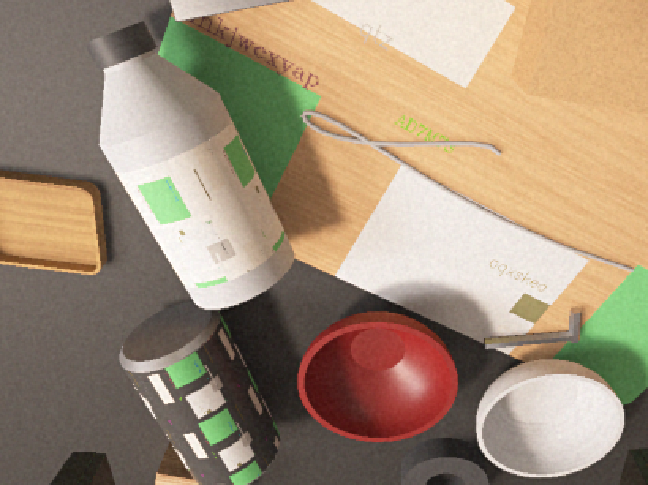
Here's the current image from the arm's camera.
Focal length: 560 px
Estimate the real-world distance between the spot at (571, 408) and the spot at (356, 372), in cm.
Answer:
roughly 16.7 centimeters
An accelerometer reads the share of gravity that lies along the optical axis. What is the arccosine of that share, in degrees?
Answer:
roughly 30 deg
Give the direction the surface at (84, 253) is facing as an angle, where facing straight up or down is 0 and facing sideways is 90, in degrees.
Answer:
roughly 0 deg
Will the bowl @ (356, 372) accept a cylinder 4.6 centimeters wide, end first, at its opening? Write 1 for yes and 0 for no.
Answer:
1
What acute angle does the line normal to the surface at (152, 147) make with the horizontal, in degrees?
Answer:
roughly 82 deg
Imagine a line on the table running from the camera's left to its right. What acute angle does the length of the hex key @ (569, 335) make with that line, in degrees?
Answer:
roughly 10 deg
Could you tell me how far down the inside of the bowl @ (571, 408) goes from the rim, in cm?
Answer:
roughly 3.3 centimeters
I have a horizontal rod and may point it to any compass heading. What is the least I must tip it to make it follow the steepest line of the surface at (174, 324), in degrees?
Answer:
roughly 90 deg
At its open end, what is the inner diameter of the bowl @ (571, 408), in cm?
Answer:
roughly 9.5 centimeters
